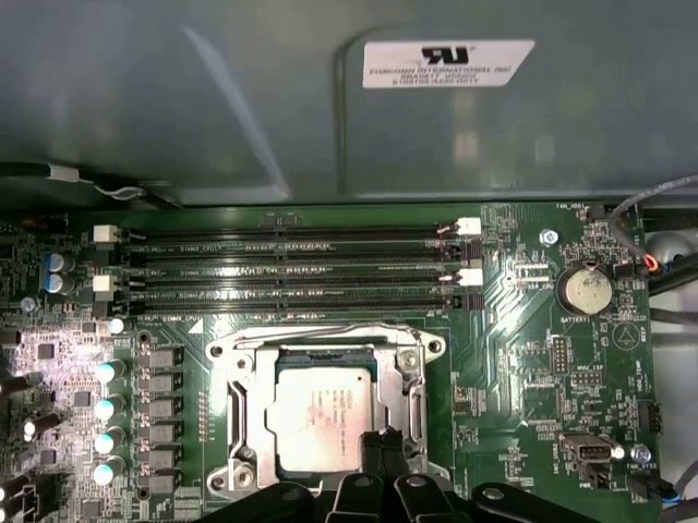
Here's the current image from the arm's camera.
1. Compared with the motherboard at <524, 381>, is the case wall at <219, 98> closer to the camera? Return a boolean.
True
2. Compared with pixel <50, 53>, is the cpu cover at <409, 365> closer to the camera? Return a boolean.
False
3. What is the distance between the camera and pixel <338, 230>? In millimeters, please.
About 188 millimeters
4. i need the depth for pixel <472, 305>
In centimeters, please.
About 17.8 centimeters
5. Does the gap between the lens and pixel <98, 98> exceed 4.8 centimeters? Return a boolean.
True
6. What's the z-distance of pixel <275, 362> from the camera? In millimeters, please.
About 180 millimeters
